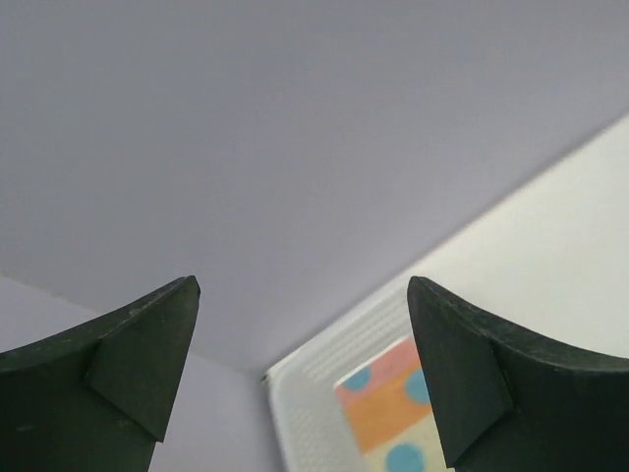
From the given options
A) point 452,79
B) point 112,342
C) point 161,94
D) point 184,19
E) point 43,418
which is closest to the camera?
point 43,418

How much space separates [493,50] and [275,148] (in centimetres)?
25.6

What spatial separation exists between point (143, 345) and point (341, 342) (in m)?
0.430

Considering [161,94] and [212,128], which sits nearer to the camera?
[161,94]

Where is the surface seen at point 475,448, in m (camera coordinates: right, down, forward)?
(0.037, 0.048, 0.088)

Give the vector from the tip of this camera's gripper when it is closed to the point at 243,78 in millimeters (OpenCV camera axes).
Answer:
(-60, -162, 191)

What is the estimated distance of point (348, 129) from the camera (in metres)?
0.412

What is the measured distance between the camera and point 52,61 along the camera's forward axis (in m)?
0.284

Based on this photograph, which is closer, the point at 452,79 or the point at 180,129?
the point at 180,129

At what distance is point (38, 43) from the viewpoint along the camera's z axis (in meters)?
0.275

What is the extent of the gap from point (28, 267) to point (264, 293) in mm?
273

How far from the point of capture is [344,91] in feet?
1.250

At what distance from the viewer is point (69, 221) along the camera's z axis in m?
0.374

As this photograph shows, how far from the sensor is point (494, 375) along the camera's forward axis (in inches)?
3.06

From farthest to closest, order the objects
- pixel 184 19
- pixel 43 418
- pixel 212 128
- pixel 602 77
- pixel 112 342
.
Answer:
pixel 602 77
pixel 212 128
pixel 184 19
pixel 112 342
pixel 43 418

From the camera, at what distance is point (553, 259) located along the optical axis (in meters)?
0.472

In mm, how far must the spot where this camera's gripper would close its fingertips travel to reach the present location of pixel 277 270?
375

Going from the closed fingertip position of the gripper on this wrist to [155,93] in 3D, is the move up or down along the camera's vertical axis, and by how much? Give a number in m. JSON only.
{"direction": "up", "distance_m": 0.142}

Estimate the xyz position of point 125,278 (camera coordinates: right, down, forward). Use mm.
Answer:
(-222, 43, 441)

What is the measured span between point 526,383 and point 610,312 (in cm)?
44.8

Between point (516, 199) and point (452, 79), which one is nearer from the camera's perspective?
point (452, 79)

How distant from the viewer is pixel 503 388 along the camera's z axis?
74 millimetres

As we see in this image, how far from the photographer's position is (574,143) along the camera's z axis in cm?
52.7

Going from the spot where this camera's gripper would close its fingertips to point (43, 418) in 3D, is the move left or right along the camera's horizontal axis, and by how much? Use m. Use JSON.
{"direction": "left", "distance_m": 0.042}

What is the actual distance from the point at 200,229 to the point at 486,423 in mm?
394

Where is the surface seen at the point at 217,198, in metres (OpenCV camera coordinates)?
(-0.107, -0.047, 0.414)

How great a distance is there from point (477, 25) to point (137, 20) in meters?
0.314
